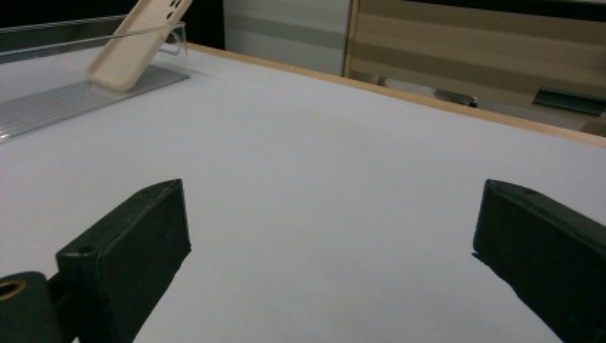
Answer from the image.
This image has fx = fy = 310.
The range from the camera to the spot at column 130, row 72 is 390 millimeters.
The segment joining the spot at column 130, row 39 and the spot at column 498, row 192 has a length of 466 millimeters.
The direct distance between the spot at column 468, row 137 and the spot at column 120, row 142 works out to 361 millimeters.
Measured from the camera, the closer of the spot at column 130, row 39 and the spot at column 120, row 142 is the spot at column 120, row 142.
The spot at column 468, row 137 is at a depth of 342 millimeters.
The z-distance from the camera to the spot at column 426, row 113 is 389 millimeters.
The direct distance between the spot at column 232, row 296 and the spot at column 130, row 72 works out to 341 millimeters.
In this image, the depth of the spot at column 232, row 296 is roughly 175 millimeters.
